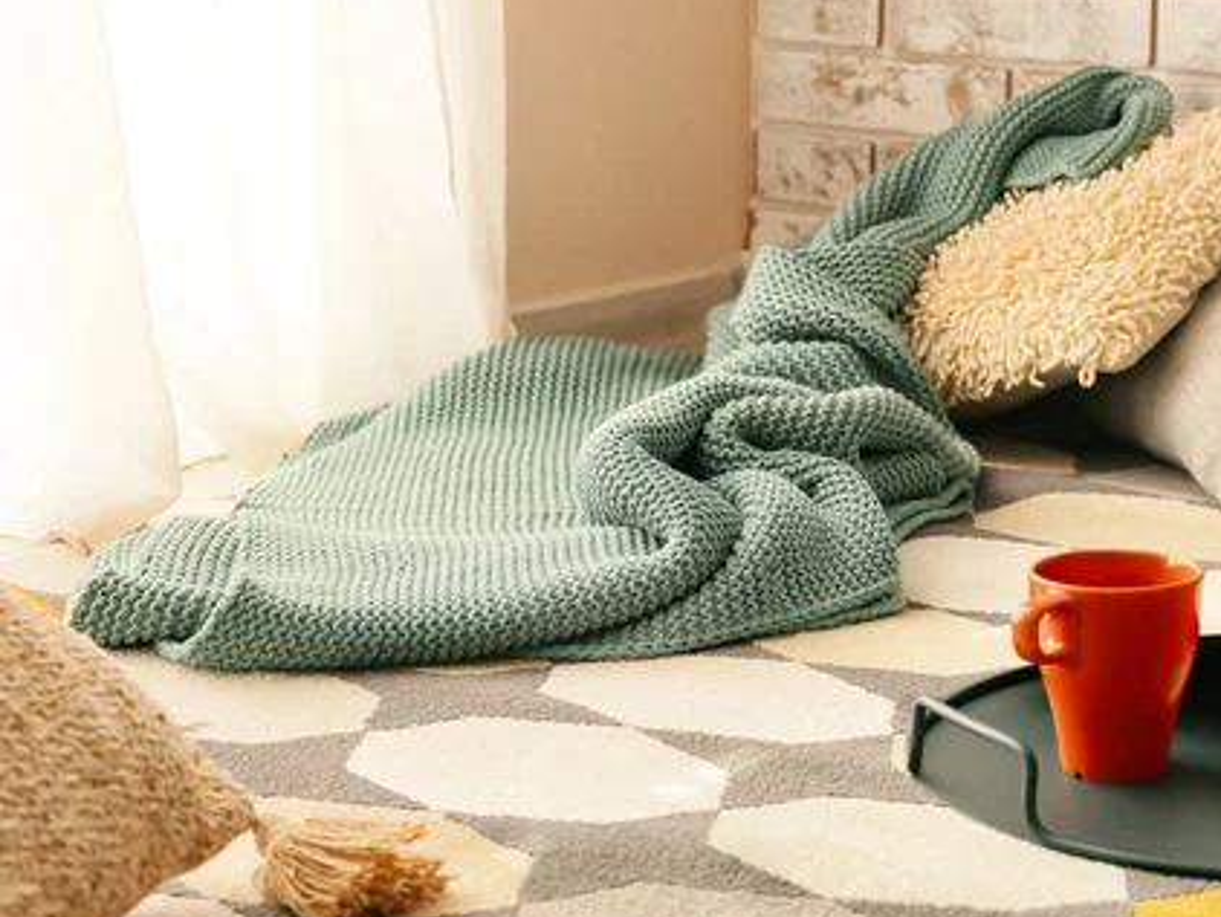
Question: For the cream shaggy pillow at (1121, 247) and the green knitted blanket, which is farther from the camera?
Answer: The cream shaggy pillow

